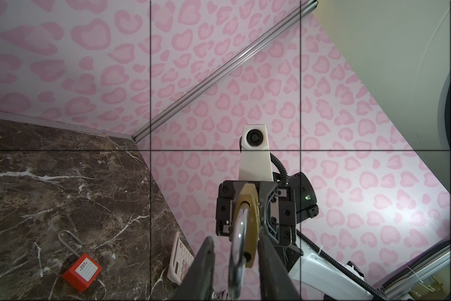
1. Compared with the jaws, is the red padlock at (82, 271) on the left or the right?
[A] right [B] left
B
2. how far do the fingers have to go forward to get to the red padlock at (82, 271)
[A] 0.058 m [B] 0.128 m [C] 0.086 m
B
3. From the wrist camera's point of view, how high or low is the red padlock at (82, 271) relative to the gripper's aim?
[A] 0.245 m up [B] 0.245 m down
B
